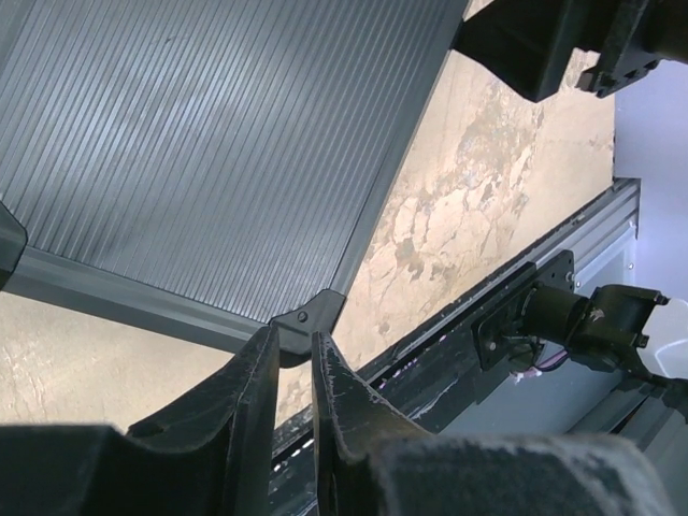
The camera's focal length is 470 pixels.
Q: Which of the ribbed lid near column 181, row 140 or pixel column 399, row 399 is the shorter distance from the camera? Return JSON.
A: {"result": "ribbed lid near column 181, row 140"}
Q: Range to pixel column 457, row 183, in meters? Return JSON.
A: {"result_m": 0.465}
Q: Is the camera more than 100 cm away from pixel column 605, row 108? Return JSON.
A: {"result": false}
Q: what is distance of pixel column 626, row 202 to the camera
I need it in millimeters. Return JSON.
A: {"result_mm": 704}
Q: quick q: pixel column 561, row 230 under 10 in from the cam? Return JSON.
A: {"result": false}
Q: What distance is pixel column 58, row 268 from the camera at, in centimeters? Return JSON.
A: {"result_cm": 17.3}
